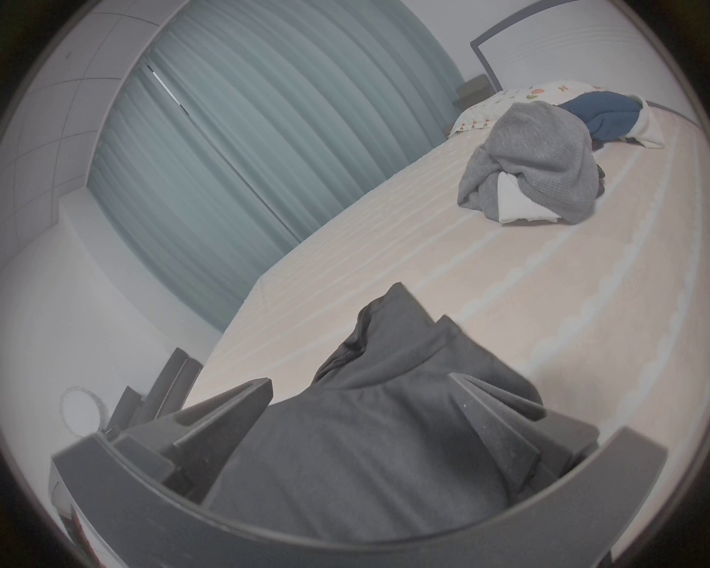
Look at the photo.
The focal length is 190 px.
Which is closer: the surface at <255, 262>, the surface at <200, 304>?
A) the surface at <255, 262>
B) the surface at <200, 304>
A
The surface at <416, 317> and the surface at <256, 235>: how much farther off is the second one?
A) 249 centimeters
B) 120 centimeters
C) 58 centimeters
B
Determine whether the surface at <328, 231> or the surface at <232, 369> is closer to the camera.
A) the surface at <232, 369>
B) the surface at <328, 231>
A
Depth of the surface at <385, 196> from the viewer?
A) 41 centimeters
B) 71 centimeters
B
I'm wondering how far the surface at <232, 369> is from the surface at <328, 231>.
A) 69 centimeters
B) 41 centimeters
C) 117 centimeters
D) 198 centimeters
A
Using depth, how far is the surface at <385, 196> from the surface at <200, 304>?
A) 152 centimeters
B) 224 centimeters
B
